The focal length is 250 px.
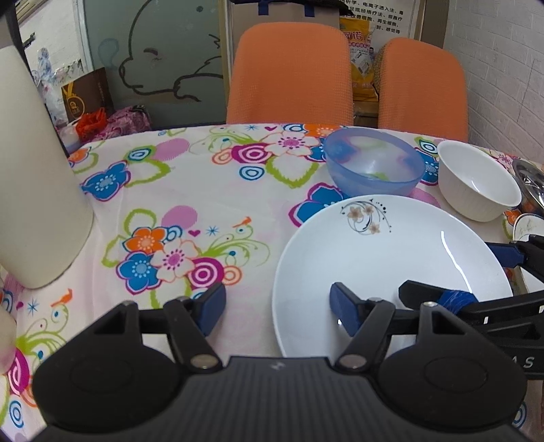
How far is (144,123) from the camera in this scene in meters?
1.102

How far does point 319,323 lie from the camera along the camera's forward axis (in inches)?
5.53

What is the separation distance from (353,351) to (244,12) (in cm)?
107.1

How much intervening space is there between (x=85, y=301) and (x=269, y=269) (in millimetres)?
156

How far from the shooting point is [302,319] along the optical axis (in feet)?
0.454

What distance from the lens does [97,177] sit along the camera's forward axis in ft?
0.876

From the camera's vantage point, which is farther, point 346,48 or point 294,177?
point 346,48

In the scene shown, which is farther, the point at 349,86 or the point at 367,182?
the point at 349,86

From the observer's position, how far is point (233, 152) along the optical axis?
0.289 meters

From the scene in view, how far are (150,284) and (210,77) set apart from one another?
1.263m

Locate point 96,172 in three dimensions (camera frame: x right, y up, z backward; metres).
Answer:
(-0.255, 0.074, -0.275)

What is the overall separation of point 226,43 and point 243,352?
3.978 ft

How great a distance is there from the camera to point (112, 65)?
3.158 feet

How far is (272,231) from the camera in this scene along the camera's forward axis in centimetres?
20.7

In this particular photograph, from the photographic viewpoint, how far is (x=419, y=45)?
57.8 centimetres

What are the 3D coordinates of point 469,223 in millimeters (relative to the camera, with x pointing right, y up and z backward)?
(199, 3, -215)

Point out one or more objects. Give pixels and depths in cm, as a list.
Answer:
- tablecloth (204, 204): 22.9 cm

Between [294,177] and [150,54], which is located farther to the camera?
[150,54]
